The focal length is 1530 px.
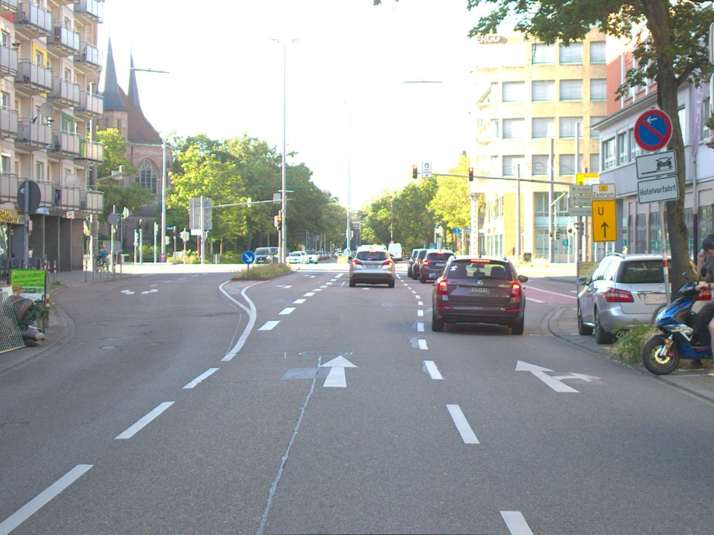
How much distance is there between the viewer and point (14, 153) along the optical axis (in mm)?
69766

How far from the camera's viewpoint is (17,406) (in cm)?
1504

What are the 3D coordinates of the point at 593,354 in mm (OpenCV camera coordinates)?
(3408, 1249, 21979)

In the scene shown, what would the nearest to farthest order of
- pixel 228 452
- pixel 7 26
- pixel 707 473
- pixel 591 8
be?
pixel 707 473 < pixel 228 452 < pixel 591 8 < pixel 7 26

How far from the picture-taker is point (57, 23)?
7485 cm

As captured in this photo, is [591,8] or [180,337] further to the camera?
[180,337]

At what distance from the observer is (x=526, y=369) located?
1905 cm

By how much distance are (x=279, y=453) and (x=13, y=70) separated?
59.5 meters

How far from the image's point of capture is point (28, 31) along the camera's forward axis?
7246 centimetres

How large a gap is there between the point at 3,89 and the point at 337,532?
6354 centimetres

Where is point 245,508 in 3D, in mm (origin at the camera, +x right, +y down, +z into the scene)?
(-634, 1362, 8690)

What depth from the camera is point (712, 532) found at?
813cm

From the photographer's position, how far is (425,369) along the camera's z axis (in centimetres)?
1872

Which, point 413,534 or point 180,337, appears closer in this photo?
point 413,534

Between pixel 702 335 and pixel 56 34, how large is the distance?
65.0 m

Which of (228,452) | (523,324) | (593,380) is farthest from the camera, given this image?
(523,324)

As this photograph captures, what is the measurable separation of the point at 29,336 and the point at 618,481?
1649cm

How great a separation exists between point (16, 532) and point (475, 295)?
64.7 feet

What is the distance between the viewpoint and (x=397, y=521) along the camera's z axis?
837 cm

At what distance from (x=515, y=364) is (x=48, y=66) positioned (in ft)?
187

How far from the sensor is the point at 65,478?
10119 millimetres

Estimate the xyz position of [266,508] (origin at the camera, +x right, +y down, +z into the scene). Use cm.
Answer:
(-52, 136, 870)

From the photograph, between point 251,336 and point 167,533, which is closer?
point 167,533
